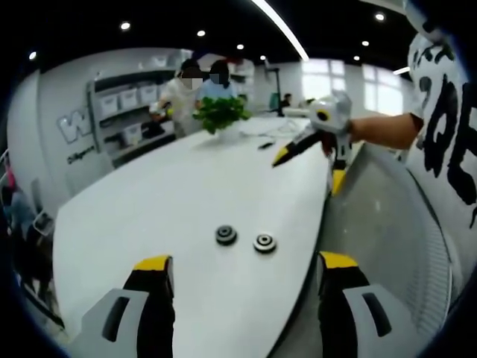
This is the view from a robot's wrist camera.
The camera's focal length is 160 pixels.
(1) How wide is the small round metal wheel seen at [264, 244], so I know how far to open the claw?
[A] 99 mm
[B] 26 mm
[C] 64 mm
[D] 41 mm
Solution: [D]
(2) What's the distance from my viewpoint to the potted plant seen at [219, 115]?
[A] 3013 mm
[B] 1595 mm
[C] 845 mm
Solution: [C]
